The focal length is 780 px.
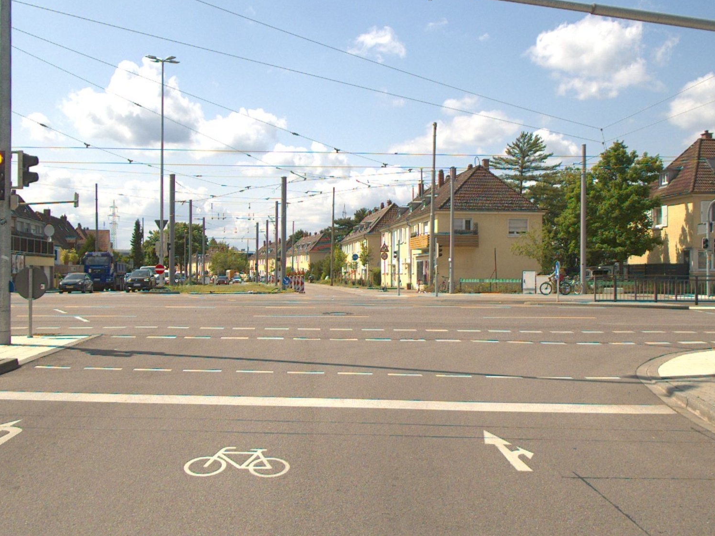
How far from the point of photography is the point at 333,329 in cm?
1687

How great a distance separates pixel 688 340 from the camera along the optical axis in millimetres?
15660

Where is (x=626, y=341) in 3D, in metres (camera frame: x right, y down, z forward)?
(5.42, 1.41, 15.63)

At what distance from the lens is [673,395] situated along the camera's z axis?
9639 mm

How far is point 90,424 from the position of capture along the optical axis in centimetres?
718

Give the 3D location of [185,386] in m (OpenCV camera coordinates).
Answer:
(-2.12, 1.39, 9.55)

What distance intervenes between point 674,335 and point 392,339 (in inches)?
245

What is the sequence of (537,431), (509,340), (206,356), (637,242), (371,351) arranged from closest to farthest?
1. (537,431)
2. (206,356)
3. (371,351)
4. (509,340)
5. (637,242)

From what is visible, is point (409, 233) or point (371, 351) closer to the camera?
point (371, 351)

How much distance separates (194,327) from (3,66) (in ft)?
20.9

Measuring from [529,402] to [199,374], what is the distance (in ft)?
14.5

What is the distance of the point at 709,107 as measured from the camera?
1321cm

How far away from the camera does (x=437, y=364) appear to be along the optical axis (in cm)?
1195

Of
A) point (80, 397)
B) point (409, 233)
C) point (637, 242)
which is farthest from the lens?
point (409, 233)

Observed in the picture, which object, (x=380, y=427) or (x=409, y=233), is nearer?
(x=380, y=427)

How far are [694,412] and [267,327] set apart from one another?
405 inches

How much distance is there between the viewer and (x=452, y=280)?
5338 cm

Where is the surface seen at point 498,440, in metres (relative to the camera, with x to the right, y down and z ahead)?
(1.29, 1.51, 7.13)

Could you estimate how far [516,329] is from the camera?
17569 millimetres

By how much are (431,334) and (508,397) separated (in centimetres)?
675

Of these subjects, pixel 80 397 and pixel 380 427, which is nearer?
pixel 380 427

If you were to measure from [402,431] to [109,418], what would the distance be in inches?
113

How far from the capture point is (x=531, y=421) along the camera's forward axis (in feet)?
26.1
